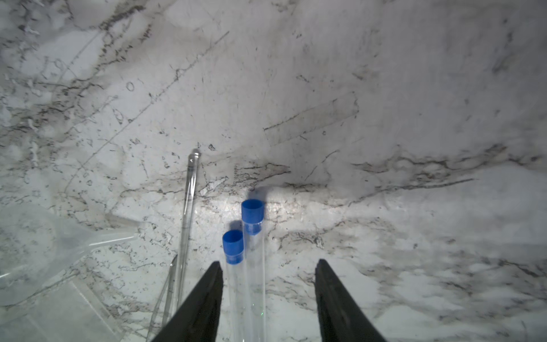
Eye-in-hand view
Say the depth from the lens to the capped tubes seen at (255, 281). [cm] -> around 15.6 centimetres
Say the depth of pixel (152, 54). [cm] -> around 12.1 centimetres
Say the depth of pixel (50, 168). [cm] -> around 15.5 centimetres
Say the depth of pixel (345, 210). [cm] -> around 13.1 centimetres
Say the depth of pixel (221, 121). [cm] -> around 12.6 centimetres
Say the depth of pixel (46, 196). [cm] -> around 16.3 centimetres
